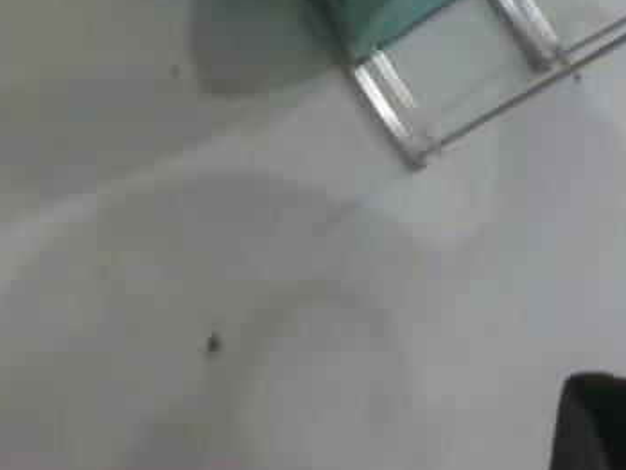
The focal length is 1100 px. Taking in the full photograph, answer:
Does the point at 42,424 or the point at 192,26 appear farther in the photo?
the point at 192,26

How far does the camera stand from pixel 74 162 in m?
0.285

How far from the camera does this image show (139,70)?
0.306 m

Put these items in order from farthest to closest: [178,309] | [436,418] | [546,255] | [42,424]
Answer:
[546,255], [436,418], [178,309], [42,424]

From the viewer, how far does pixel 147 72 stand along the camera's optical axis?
308 mm

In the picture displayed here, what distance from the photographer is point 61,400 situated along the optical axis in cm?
26.3

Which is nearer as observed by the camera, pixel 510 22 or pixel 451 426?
pixel 451 426

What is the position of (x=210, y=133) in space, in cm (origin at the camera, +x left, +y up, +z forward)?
(2.9, 2.9, 31.4)

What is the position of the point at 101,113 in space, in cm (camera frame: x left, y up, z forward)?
(5.7, 3.3, 29.4)

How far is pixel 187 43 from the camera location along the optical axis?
31.9 cm

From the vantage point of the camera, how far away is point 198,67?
1.046 ft

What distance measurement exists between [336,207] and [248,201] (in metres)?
0.032

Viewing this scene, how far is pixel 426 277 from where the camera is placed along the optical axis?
13.74 inches

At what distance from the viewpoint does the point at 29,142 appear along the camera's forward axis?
27.8 cm

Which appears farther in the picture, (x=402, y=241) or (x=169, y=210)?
(x=402, y=241)

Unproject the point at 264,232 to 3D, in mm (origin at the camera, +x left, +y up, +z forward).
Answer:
(14, 1, 316)

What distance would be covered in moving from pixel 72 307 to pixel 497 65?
0.645 ft

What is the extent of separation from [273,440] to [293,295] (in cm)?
4.3

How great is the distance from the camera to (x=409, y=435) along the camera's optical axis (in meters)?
0.327

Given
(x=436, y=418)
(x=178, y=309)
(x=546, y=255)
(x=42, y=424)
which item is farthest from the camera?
(x=546, y=255)

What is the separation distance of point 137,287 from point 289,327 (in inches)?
1.92

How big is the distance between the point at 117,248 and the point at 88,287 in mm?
14

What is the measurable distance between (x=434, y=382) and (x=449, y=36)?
125 millimetres
